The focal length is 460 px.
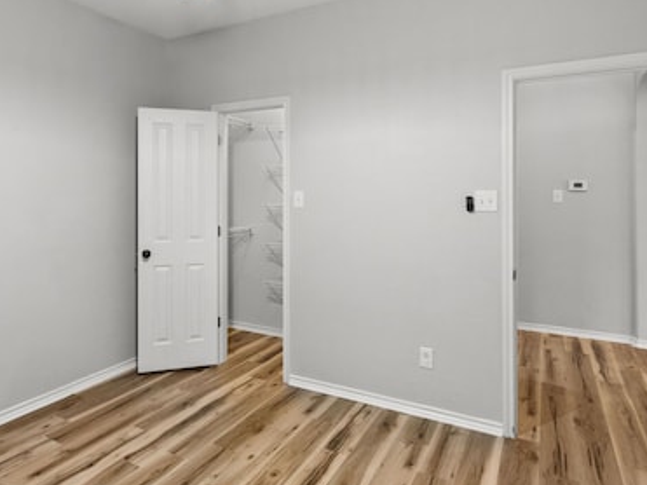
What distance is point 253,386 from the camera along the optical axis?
3.39 m

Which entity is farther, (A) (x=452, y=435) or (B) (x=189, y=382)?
(B) (x=189, y=382)

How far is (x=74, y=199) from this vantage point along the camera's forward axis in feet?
10.0

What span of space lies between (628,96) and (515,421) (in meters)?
3.19

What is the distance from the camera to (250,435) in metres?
2.73

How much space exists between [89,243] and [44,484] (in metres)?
1.54

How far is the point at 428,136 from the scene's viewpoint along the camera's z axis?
2.85m

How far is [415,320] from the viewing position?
2.99m

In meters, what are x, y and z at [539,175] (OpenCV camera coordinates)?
(2.09, -0.69, 4.67)

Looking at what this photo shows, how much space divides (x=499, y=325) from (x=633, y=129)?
2739 mm

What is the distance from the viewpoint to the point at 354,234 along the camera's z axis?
3.11m

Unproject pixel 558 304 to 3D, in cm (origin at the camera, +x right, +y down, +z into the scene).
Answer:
(223, 56, 473)

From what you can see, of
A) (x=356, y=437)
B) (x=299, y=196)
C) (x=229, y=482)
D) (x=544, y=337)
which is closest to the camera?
(x=229, y=482)

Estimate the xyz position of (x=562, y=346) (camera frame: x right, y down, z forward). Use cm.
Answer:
(209, 89, 441)

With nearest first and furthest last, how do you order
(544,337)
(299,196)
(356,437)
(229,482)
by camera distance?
(229,482) < (356,437) < (299,196) < (544,337)

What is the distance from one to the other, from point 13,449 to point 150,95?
2567mm

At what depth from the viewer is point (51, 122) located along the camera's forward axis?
2.85 metres

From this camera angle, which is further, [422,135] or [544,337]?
[544,337]

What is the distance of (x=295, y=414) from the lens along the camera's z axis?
3003 millimetres

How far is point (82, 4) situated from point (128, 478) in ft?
9.62

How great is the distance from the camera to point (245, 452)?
8.36ft

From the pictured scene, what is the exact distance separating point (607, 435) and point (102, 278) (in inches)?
131

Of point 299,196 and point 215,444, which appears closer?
point 215,444
